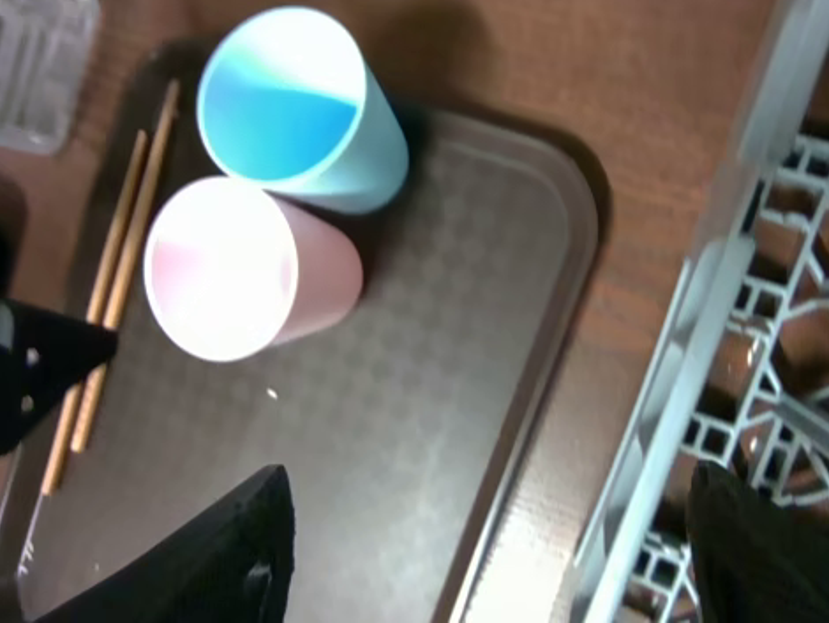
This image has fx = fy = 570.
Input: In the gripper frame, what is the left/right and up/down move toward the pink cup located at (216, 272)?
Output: 4.9 inches left, 0.9 inches down
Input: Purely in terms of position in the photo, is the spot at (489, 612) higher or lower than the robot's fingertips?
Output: lower
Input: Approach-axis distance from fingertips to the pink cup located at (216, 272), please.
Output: 6.5 inches
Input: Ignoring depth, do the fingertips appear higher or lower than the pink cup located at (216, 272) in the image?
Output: lower
